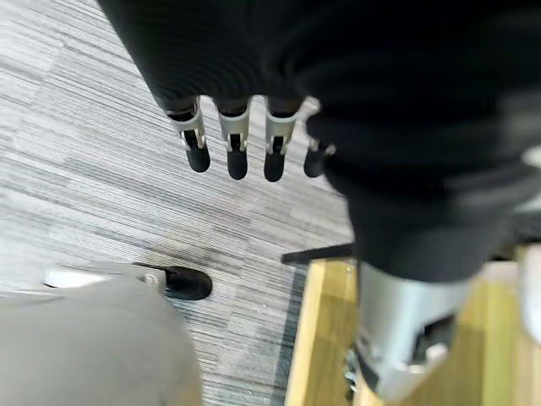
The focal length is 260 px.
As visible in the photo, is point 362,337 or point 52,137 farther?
point 52,137

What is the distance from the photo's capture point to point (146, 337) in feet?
0.550

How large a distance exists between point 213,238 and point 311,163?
463 millimetres

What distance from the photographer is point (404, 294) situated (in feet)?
0.199

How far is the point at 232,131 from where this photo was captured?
0.148 meters

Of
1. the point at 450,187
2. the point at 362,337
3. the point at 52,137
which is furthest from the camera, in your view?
the point at 52,137

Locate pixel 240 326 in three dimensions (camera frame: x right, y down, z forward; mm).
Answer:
(-79, 230, 557)

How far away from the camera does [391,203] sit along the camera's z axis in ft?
0.176

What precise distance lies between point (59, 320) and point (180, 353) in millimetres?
76

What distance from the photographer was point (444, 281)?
57 mm

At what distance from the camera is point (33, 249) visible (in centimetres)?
46.4

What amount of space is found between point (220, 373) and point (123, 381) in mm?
466

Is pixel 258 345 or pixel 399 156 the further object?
pixel 258 345

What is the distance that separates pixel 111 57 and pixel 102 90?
0.268 ft

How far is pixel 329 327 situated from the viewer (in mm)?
501

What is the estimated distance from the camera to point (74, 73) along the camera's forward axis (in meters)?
0.532

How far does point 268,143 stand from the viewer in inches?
5.85

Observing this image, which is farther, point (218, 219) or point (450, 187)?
point (218, 219)

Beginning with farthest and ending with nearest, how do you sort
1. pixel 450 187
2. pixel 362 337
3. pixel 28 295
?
1. pixel 28 295
2. pixel 362 337
3. pixel 450 187

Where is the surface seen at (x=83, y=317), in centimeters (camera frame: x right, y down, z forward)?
(-11.4, 5.8, 15.4)

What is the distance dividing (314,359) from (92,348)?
1.417 ft

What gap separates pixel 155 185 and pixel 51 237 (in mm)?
201

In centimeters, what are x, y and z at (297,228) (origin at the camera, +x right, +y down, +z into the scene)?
(4.9, 2.6, 63.8)
